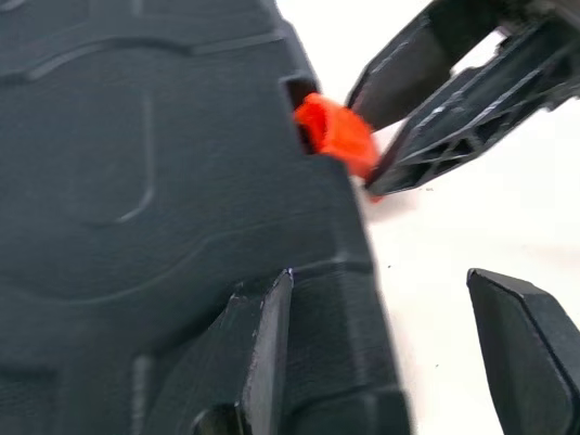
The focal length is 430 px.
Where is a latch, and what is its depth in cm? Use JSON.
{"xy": [337, 130], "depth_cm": 13.2}
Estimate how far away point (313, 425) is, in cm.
8.9
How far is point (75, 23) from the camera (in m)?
0.150
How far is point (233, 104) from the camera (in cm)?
13.6
